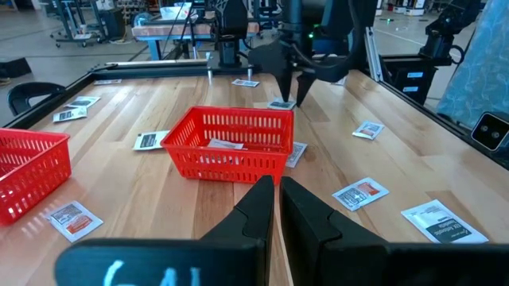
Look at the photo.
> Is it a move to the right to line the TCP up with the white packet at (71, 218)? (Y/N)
N.
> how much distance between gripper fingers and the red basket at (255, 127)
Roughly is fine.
29 cm.
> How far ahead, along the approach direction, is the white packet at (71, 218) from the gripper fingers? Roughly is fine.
14 cm.
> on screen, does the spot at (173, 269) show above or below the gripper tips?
Below.
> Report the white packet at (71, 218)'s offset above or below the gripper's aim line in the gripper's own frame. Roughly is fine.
Down 12 cm.
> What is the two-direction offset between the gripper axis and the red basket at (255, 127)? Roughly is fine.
Left 1 cm, down 5 cm.
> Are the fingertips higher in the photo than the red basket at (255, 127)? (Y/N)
N.
